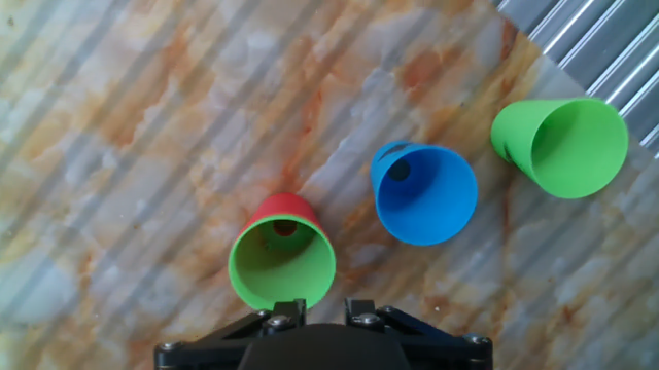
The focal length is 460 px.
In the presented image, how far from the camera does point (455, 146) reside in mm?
426

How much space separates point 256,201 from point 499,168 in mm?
228

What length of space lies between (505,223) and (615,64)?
17.4cm

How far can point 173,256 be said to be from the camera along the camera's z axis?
0.428m

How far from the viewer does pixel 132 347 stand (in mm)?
446

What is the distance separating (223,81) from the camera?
1.296ft

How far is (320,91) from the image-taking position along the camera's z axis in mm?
404

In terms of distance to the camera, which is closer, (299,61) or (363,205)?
(299,61)

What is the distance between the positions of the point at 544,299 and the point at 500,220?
101 mm

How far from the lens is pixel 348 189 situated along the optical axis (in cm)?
42.8

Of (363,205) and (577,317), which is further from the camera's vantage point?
(577,317)

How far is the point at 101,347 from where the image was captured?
443 millimetres

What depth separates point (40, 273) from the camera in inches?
16.57

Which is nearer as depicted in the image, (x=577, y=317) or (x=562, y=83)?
(x=562, y=83)

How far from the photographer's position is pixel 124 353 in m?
0.447

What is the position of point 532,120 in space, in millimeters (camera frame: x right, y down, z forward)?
(147, -44, 343)

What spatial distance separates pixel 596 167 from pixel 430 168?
0.128 meters

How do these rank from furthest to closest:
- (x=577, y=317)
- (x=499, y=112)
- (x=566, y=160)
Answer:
(x=577, y=317) → (x=499, y=112) → (x=566, y=160)

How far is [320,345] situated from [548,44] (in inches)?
15.40

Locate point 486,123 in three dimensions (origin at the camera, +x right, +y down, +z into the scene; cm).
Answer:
(14.0, -5.2, 42.3)

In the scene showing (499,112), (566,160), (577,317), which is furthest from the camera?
(577,317)

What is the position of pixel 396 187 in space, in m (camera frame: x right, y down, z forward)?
(0.059, 0.006, 0.430)

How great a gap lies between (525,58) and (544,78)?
2.6cm
